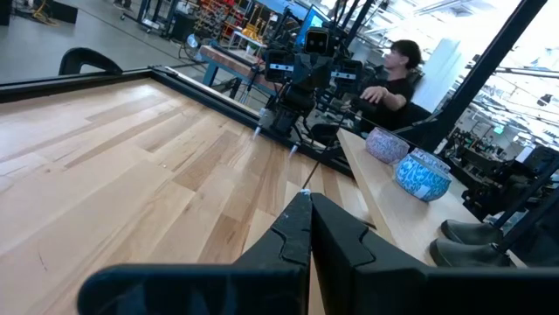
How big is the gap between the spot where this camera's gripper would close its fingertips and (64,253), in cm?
25.9

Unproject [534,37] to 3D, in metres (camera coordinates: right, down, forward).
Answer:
(2.986, -1.443, 3.293)

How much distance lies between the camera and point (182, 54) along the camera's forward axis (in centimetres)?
415.8

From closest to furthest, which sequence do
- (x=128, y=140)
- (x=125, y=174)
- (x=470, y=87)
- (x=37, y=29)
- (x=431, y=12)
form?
1. (x=125, y=174)
2. (x=128, y=140)
3. (x=470, y=87)
4. (x=37, y=29)
5. (x=431, y=12)

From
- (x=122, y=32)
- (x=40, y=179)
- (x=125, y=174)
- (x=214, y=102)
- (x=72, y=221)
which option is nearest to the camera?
(x=72, y=221)

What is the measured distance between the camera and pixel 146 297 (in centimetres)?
3.6

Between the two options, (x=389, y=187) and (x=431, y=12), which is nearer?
(x=389, y=187)

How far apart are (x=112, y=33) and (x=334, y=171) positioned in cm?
396.6

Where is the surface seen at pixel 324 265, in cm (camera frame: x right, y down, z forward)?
(1.2, 2.9, 7.9)

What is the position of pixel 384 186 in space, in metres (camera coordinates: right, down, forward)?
(0.119, 0.031, 0.324)

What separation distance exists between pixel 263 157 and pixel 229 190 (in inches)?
7.77

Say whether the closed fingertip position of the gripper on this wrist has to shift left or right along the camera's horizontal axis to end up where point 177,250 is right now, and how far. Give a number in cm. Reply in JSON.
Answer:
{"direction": "left", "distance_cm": 12.4}

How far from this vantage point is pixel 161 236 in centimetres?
32.0

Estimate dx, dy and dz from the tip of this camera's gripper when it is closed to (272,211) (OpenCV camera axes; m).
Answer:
(-0.024, 0.065, 0.356)

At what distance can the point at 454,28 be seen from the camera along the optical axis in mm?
4109

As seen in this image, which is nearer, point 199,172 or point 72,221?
point 72,221

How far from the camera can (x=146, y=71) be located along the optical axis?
766 mm

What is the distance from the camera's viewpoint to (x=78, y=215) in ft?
0.959

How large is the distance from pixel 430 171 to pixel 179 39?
4.817 meters

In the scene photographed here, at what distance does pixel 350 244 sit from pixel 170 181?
1.287ft

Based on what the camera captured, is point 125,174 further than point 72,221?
Yes

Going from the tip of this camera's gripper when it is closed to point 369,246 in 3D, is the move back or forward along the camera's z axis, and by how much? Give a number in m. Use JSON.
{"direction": "back", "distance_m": 0.044}

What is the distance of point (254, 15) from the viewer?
4.017 m

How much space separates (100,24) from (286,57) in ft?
13.627

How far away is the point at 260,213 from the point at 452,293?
419 millimetres

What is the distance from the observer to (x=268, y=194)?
51.0 centimetres

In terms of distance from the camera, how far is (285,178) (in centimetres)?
60.2
